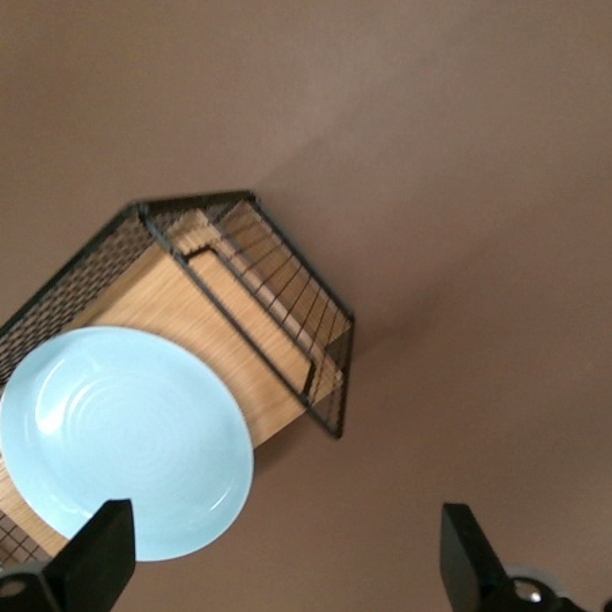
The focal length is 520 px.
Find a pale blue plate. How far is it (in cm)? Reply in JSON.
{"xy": [112, 412], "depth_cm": 35.3}
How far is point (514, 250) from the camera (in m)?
0.48
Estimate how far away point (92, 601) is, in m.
0.12
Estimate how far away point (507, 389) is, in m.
0.52
